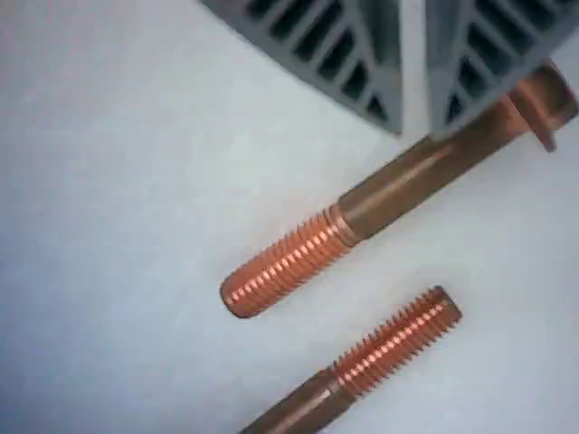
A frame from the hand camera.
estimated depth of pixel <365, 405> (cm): 15.6
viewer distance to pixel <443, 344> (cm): 16.3
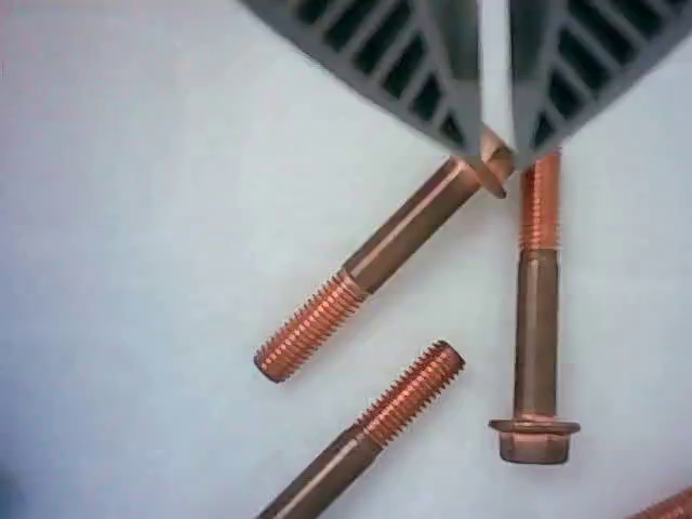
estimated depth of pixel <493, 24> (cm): 21.0
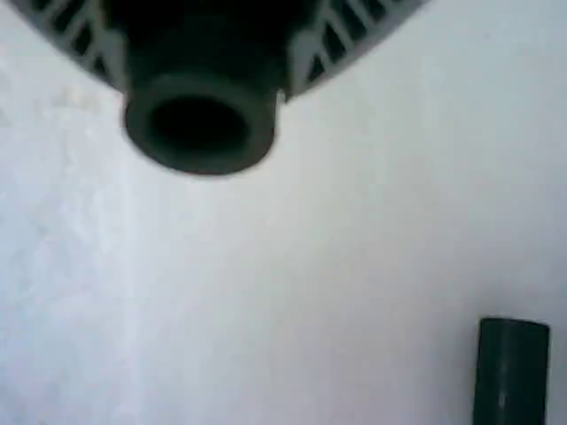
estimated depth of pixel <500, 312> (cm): 22.3
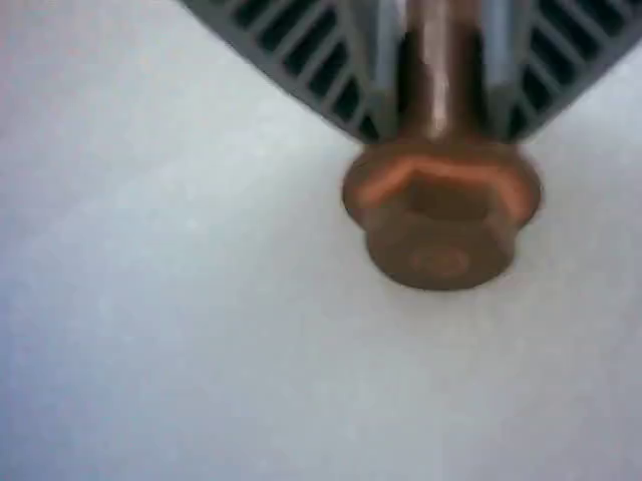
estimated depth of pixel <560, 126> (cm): 12.4
